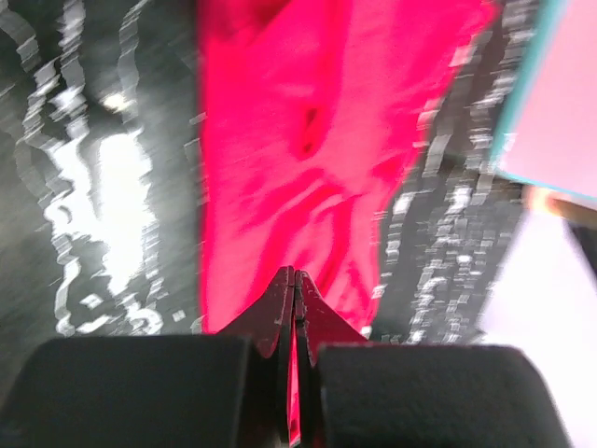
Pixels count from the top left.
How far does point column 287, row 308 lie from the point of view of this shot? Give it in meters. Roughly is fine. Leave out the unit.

0.10

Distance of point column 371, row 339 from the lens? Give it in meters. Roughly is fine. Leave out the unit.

0.52

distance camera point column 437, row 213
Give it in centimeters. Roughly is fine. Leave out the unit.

47

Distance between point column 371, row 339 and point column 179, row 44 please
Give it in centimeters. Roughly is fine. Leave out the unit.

44

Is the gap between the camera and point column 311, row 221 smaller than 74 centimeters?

Yes

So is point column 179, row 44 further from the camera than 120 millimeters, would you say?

Yes

